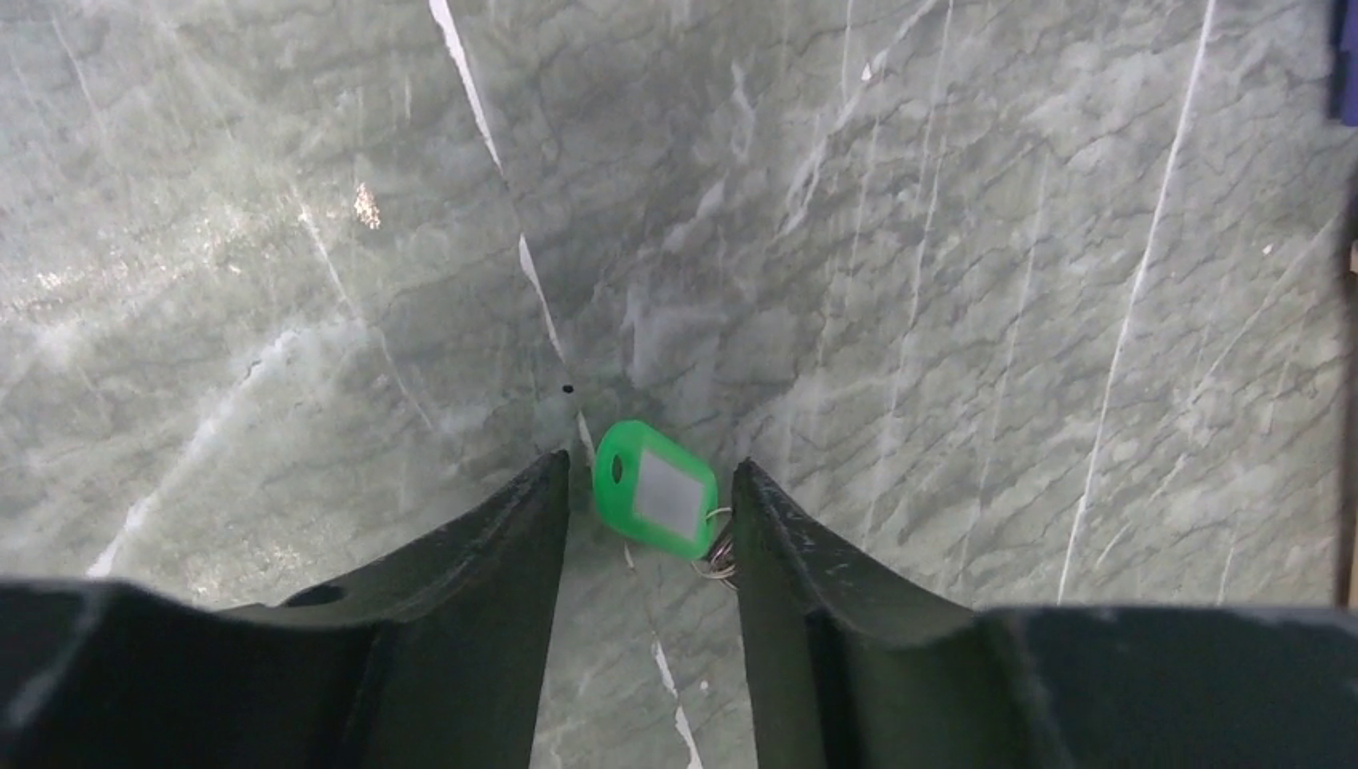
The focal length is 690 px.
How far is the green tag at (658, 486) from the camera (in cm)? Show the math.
True size ≈ 2.1 cm
Endpoints: (634, 536), (678, 448)
Size in the image = √((678 − 634)² + (536 − 448)²) = 98 px
Depth = focal length × true size ÷ size in the image = 690 × 2.1 ÷ 98 = 14.8 cm
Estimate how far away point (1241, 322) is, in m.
0.210
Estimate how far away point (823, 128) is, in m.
0.153
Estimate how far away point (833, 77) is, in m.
0.151
